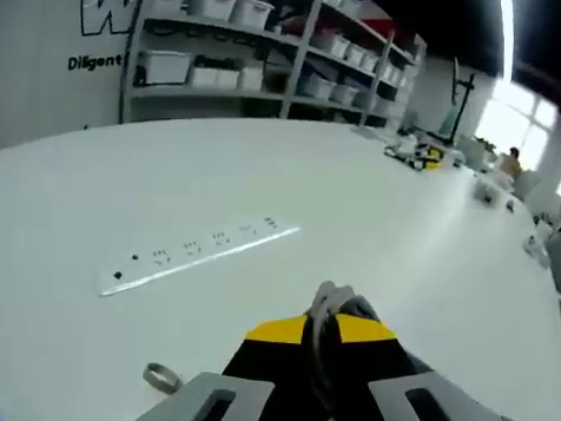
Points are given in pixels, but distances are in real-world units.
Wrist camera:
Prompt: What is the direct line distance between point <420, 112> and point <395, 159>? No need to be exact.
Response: 526 cm.

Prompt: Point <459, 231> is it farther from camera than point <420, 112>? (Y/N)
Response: N.

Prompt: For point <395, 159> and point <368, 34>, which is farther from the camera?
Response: Point <368, 34>.

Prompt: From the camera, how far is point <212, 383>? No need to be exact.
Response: 6 cm.

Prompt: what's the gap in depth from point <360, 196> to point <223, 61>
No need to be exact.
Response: 190 cm.

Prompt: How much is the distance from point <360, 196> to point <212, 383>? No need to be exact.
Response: 52 cm.

